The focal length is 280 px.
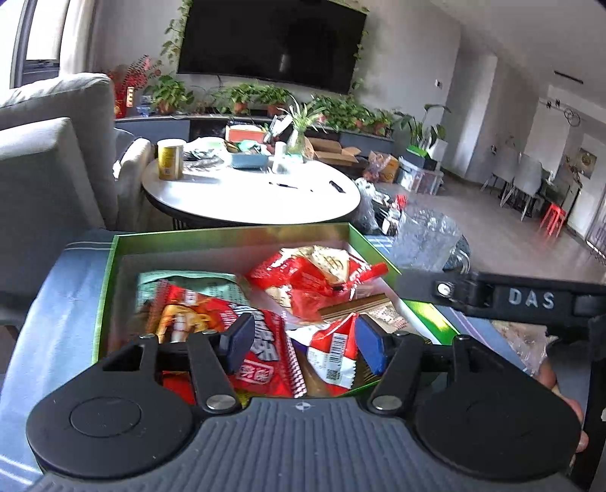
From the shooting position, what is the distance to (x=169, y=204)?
2.138 feet

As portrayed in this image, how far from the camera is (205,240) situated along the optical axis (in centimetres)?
28.1

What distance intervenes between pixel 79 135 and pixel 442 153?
10.928 feet

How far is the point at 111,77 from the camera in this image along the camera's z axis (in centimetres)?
150.8

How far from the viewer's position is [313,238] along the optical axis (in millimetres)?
335

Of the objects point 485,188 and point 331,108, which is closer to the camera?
point 331,108

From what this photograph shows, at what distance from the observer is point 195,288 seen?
0.231 meters

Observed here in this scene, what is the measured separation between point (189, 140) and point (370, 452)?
233.3 cm

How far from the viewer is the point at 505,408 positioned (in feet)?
0.157

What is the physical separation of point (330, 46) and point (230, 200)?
224.0cm

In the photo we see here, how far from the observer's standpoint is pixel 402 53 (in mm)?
2326

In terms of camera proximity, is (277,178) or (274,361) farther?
(277,178)

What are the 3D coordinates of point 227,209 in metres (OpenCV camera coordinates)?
(-0.184, -0.109, 0.674)

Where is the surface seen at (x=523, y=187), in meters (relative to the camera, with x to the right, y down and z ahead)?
(3.111, -0.931, 3.030)

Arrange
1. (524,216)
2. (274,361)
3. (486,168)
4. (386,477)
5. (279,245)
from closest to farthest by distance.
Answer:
(386,477), (274,361), (279,245), (524,216), (486,168)

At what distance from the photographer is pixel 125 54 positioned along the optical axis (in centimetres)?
147.6

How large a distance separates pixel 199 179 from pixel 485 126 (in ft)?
13.987

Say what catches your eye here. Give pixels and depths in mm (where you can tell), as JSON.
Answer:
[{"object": "large red packet", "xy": [261, 352], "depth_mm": 174}, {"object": "barcode", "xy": [333, 352], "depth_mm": 181}, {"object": "black bar marked DAS", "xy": [530, 299]}, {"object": "green box", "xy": [227, 237], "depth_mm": 290}]
